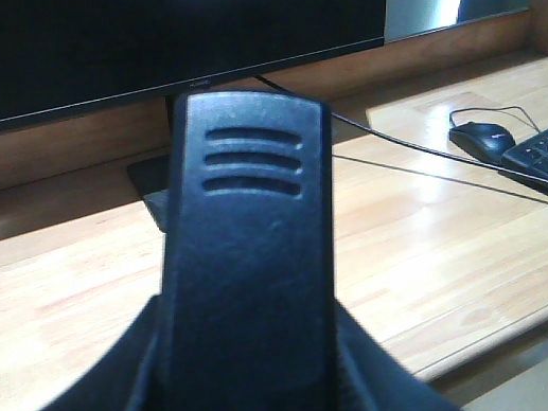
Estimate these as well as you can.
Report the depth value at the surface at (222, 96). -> 10.5 centimetres.
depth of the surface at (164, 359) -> 8.3 centimetres.
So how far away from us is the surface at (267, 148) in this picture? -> 10.2 centimetres.
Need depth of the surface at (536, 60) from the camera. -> 110.8 centimetres.
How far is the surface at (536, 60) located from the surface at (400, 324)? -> 83.1 centimetres.
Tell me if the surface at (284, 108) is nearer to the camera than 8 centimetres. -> No.
